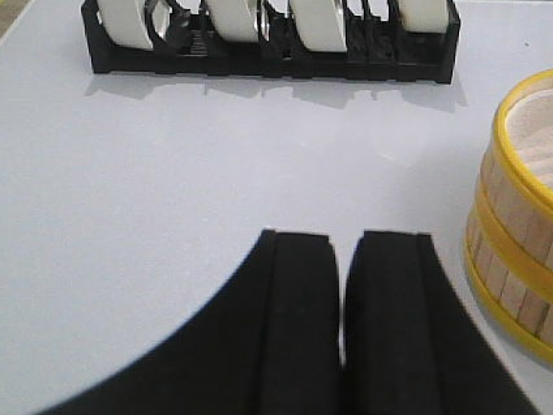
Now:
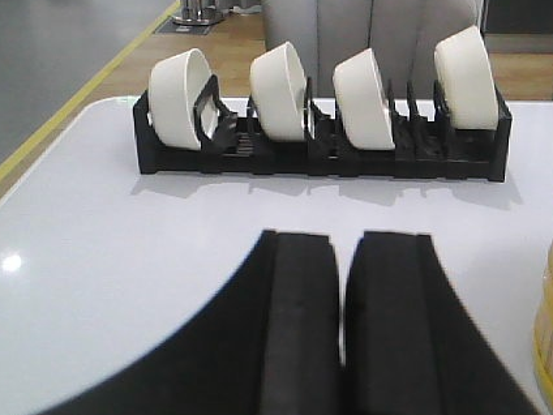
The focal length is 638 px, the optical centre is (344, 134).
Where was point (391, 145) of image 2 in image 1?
[344, 47]
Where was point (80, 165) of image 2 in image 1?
[31, 63]
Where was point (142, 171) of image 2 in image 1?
[95, 70]
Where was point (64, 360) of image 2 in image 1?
[32, 260]
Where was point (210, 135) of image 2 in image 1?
[163, 34]
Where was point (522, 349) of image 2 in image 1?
[454, 243]
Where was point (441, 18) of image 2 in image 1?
out of view
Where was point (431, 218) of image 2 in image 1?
[380, 121]
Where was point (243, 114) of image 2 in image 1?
[195, 11]
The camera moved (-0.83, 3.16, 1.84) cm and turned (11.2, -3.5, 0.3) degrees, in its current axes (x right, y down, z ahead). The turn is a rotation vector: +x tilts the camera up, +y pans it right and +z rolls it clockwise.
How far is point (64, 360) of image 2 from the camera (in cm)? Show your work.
Match in image 1: (32, 260)
Lens distortion: small
Without the rotation = (32, 260) rotated by (-11.2, 3.5, -0.3) degrees = (63, 393)
Parallax in y = 393 - 360 = 33 px
Pixels from centre = 393 - 134 = 259 px
Depth = (focal length × move down - pixels from centre × move ahead) / parallax = (638 × 3.16 - 259 × 1.84) / 33 = (2016.08 - 476.56) / 33 = 1539.52 / 33 = 46.7 cm
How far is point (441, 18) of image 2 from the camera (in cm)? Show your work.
Match in image 1: out of view, so can't triangulate
Depth ≈ 149.3 cm
